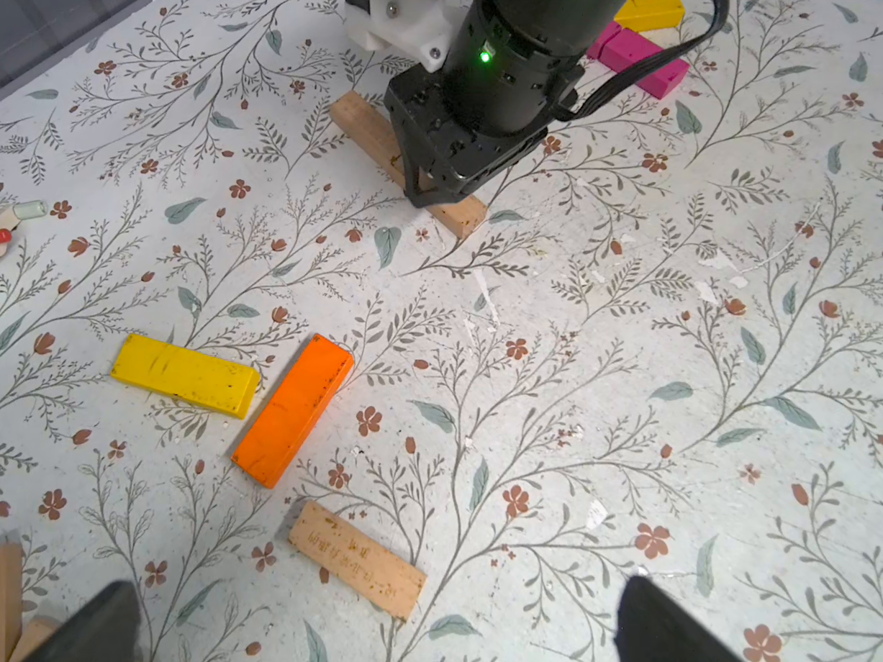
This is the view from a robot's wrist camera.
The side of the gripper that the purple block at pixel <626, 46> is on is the right.
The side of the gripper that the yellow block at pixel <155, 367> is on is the left.
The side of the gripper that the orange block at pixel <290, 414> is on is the left.
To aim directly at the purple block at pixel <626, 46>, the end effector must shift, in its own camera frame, up.
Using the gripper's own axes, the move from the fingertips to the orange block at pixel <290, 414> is 0.050 m to the left, 0.086 m down and 0.173 m forward.
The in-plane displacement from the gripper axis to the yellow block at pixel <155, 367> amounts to 0.137 m to the left and 0.071 m down.
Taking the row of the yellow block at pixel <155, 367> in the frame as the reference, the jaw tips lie below it.
